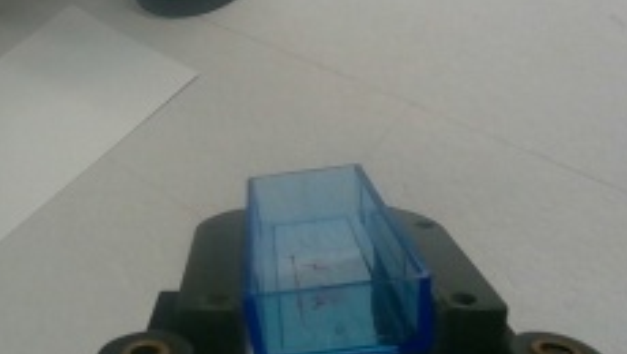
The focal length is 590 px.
- Estimate the true distance between point (151,113) and point (162,175).
(a) 3.1 in
(b) 1.5 in
(c) 13.5 in
(d) 6.5 in
- b
- I'm checking: point (603,328) further than 5 in from the camera?
(a) No
(b) Yes
- b
- I'm wondering how far point (12,20) is from point (552,205).
(a) 11.5 in
(b) 32.2 in
(c) 6.9 in
(d) 19.2 in
- a
- What is the true 3D distance from point (388,151) to point (186,58)?
(a) 2.4 in
(b) 8.4 in
(c) 1.3 in
(d) 4.4 in
- d
- Which is farther out, point (162,175) or point (186,58)?
(a) point (162,175)
(b) point (186,58)
- b
- Tell me the distance from the camera to point (388,151).
(a) 16.3 in
(b) 9.3 in
- b
- So how far away from us is point (151,113) in this picture?
(a) 2.8 in
(b) 10.4 in
(c) 19.9 in
(d) 5.4 in
- b
